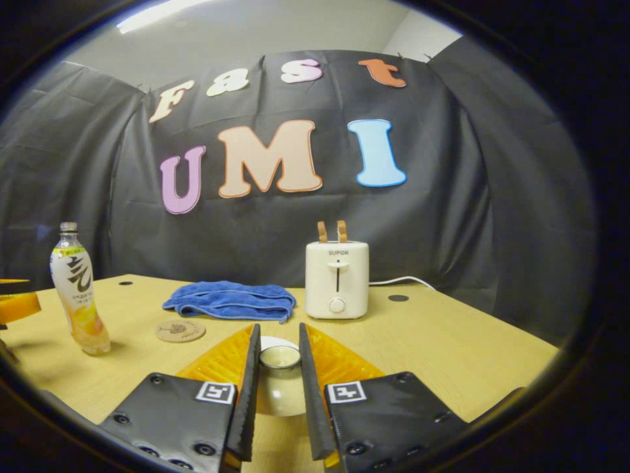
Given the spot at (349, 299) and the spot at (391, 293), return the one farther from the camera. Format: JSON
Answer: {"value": "spot at (391, 293)"}
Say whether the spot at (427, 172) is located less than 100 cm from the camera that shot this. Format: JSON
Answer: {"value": true}
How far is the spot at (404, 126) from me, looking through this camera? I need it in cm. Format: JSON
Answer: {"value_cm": 66.6}
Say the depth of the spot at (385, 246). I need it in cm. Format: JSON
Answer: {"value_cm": 65.9}
